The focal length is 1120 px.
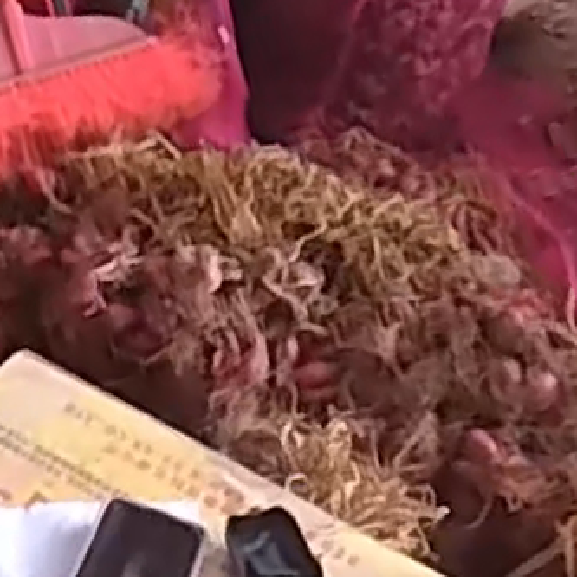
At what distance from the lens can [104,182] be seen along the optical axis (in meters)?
1.10

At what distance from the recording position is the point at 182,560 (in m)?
0.77

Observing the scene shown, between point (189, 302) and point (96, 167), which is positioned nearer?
point (189, 302)

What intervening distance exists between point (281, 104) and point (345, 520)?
93.6cm

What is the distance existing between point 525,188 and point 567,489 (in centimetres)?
76.3

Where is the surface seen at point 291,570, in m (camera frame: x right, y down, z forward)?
(0.001, 0.189, 0.755)

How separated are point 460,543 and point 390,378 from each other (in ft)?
0.49

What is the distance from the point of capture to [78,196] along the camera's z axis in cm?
113.2

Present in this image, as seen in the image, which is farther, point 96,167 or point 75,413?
point 96,167

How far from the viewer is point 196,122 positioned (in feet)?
4.10

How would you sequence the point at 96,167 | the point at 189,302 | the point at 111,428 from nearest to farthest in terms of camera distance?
the point at 111,428, the point at 189,302, the point at 96,167

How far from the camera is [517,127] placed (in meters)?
1.72

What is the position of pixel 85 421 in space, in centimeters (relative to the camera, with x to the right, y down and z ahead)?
(-15.8, 10.4, 86.0)

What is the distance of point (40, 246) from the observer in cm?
108.5

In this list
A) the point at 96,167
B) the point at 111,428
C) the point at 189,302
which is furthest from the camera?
the point at 96,167

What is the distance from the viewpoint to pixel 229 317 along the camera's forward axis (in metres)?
0.97

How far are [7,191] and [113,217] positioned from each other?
0.14m

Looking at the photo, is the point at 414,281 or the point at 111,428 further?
the point at 414,281

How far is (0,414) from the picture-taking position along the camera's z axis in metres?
0.85

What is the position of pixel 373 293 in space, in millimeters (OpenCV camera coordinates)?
(75, 5, 1033)

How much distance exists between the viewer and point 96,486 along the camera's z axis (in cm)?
81.8

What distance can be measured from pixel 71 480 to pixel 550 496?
374 millimetres

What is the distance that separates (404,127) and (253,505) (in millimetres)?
841
